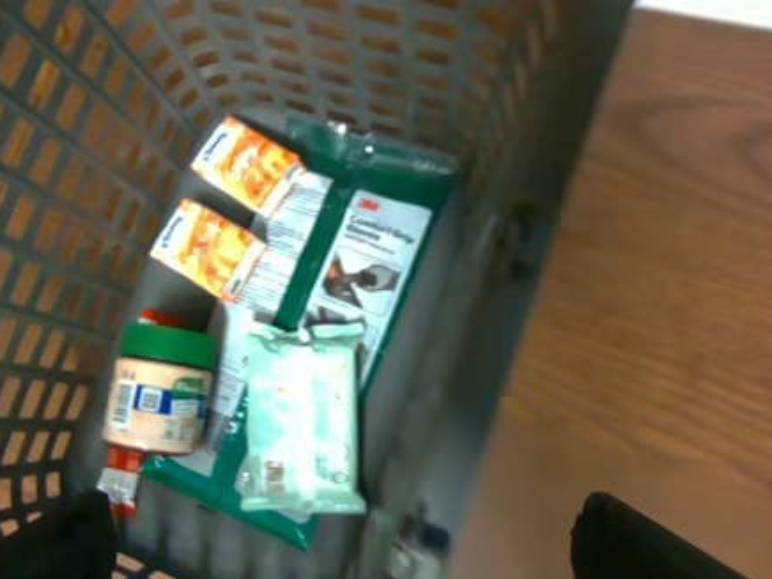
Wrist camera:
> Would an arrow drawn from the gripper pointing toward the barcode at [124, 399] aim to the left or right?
left
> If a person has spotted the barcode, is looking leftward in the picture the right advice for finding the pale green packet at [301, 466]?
no
